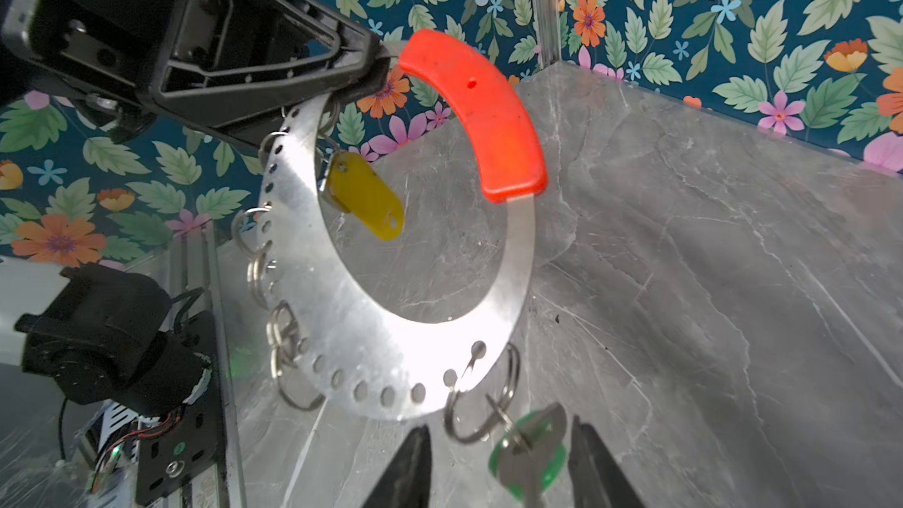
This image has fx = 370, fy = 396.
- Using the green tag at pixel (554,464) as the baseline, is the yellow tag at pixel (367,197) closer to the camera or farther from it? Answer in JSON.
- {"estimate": "farther"}
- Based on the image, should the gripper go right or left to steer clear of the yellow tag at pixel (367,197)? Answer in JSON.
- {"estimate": "right"}
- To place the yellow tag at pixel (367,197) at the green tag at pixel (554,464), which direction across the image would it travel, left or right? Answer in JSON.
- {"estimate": "right"}
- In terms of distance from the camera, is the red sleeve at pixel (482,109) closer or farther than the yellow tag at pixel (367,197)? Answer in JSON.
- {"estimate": "closer"}
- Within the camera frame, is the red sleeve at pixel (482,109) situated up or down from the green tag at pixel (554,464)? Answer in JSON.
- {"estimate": "up"}
